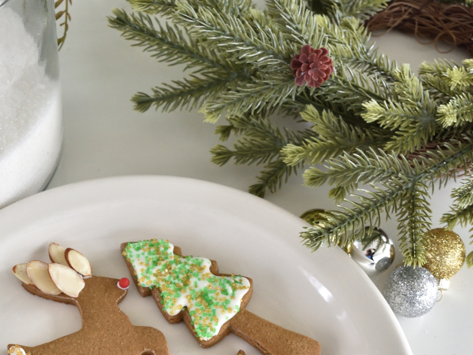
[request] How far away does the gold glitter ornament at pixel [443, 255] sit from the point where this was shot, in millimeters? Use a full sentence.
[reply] From where the picture was taken, the gold glitter ornament at pixel [443, 255] is about 558 mm away.
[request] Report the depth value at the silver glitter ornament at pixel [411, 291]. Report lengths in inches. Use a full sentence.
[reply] The z-distance from the camera to the silver glitter ornament at pixel [411, 291] is 21.5 in.
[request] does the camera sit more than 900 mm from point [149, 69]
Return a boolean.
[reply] False
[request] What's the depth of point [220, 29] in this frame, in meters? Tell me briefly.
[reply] Looking through the camera, point [220, 29] is about 0.551 m away.
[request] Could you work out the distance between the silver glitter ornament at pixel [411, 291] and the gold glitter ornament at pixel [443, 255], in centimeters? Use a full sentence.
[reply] The distance separating the silver glitter ornament at pixel [411, 291] and the gold glitter ornament at pixel [443, 255] is roughly 3.0 cm.
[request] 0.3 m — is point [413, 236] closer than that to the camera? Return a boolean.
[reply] False
